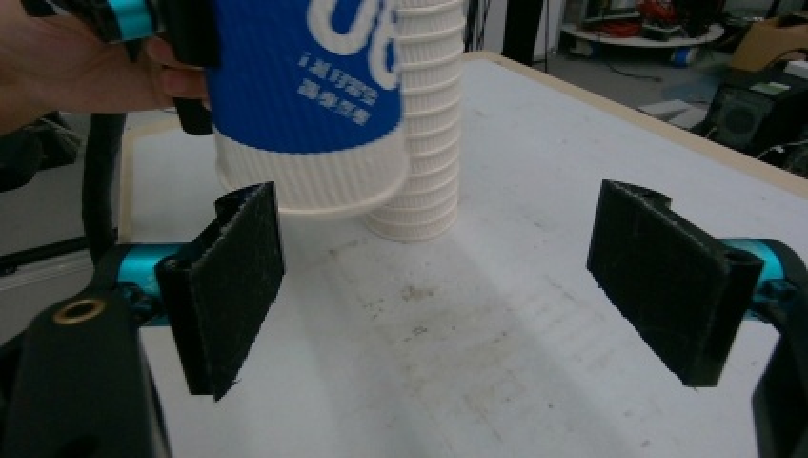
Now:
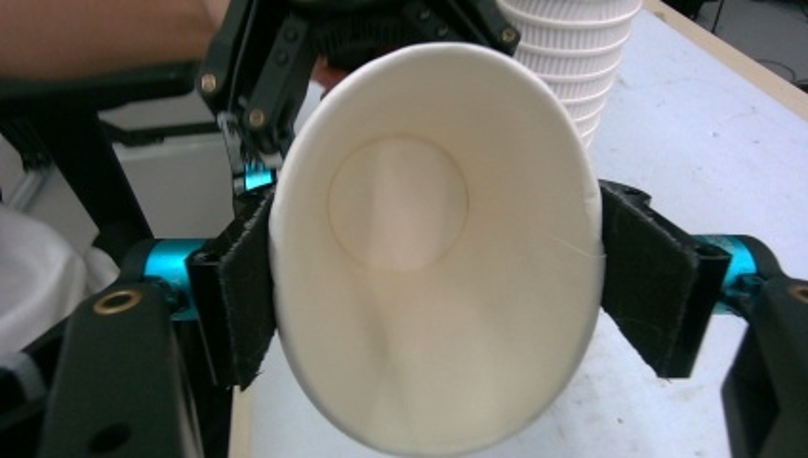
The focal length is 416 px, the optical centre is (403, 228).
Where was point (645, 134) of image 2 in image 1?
[508, 150]
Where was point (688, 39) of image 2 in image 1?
[524, 76]
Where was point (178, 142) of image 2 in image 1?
[38, 266]
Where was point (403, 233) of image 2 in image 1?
hidden
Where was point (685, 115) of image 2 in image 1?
[536, 130]
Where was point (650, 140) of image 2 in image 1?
[514, 154]
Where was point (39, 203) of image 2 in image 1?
out of view
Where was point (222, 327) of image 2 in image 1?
on the gripper
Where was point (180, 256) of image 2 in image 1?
on the gripper
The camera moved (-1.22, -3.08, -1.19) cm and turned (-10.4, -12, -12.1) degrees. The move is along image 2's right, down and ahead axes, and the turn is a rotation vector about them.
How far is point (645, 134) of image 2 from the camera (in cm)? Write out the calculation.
In image 1: (508, 150)
Lens distortion: small
With the camera's turn undone = (508, 150) rotated by (10.4, 12, 12.1) degrees = (640, 96)
Disparity in y = 96 - 134 = -38 px
Pixels from centre = 96 - 228 = -132 px
Depth = (focal length × move down - pixels from centre × move ahead) / disparity = (416 × (-3.08) - (-132) × (-1.19)) / (-38) = (-1281.28 - 157.08) / (-38) = -1438.36 / (-38) = 37.9 cm
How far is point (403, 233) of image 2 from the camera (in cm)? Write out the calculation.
In image 1: hidden, so can't triangulate
Estimated depth ≈ 14.4 cm
